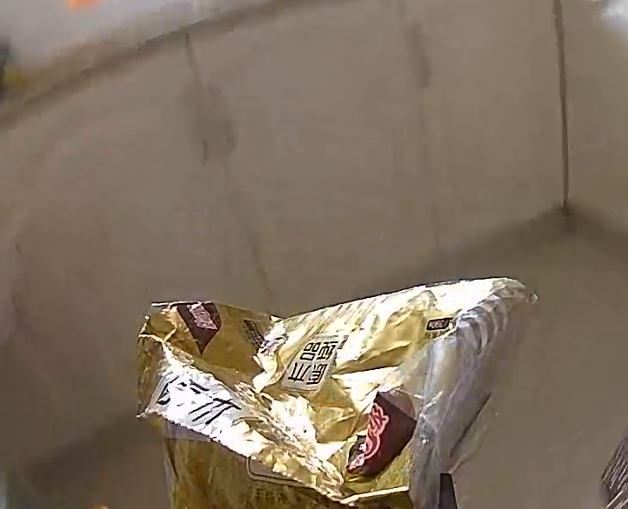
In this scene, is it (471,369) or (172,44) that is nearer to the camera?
(471,369)

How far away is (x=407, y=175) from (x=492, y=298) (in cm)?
107.4

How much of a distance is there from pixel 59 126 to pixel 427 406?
933 millimetres

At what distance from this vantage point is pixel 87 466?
1117 millimetres

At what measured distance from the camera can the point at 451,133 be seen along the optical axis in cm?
117.3

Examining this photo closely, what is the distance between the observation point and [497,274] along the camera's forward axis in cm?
133.0

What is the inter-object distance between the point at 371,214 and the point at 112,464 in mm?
813

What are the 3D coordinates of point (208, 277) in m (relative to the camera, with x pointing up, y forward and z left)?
(-0.042, 1.086, 0.216)

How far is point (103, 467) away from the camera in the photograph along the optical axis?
3.620 feet

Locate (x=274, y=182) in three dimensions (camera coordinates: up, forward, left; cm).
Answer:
(14.3, 106.4, 8.0)

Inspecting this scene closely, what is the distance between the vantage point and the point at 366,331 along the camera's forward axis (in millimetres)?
146

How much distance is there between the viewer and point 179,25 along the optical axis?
0.880 metres

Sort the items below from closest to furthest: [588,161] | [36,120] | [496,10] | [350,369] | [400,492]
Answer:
[400,492] → [350,369] → [36,120] → [496,10] → [588,161]

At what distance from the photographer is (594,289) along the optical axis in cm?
118.3

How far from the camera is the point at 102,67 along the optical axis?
856mm

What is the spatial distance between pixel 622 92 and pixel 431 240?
585mm

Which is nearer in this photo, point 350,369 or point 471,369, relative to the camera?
point 471,369

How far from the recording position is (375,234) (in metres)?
1.204

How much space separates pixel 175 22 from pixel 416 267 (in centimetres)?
78.9

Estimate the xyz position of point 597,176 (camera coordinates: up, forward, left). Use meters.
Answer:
(0.227, 1.244, -0.716)

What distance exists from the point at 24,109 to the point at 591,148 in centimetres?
126.4

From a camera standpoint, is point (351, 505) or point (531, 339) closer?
point (351, 505)

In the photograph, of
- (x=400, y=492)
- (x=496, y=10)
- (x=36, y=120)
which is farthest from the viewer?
(x=496, y=10)
